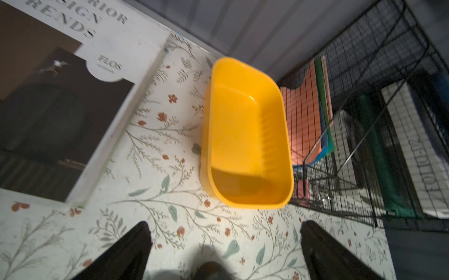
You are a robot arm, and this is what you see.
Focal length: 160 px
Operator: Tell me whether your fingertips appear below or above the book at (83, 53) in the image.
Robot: The fingertips appear below the book at (83, 53) in the image.
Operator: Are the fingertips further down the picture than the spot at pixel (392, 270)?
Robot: No.
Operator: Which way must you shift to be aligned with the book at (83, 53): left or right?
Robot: Hmm, left.
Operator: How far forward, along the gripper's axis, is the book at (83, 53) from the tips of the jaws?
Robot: 15.7 centimetres along the approach axis.
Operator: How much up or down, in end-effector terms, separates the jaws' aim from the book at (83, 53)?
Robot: It's 9.0 centimetres up.
